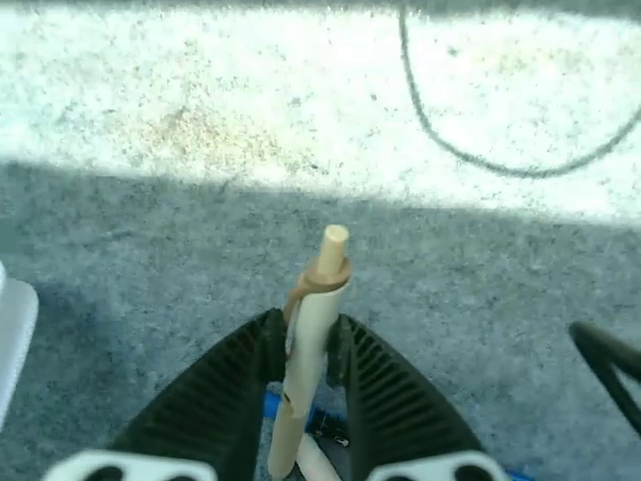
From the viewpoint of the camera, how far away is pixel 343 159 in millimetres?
178

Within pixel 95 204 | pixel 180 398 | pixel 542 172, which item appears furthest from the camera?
pixel 95 204

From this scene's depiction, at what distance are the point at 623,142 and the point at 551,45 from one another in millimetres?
44

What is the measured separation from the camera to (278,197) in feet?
0.60

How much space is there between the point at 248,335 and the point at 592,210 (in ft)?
0.45

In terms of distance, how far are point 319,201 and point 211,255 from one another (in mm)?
51

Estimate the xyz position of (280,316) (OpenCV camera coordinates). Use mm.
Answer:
(-14, 21, 124)

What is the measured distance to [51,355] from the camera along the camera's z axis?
20.3 centimetres

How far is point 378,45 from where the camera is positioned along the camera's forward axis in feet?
0.56

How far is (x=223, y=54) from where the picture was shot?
7.03 inches

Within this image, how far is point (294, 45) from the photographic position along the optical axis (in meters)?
0.17

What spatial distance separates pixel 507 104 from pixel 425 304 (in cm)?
8.2

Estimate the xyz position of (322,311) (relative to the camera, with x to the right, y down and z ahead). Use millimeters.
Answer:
(-3, 18, 118)

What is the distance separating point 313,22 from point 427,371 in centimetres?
14.5

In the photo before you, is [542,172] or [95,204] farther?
[95,204]

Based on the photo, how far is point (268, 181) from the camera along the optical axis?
0.599 feet

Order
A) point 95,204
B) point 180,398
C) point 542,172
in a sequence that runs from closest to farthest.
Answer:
point 180,398 → point 542,172 → point 95,204

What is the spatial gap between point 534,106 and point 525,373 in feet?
0.34

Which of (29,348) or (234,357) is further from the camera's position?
(29,348)

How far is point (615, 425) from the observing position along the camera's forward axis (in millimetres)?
179

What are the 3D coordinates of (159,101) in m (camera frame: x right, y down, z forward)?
(-0.070, -0.056, 0.184)

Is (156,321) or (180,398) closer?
(180,398)

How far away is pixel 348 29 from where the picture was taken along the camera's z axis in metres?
0.17
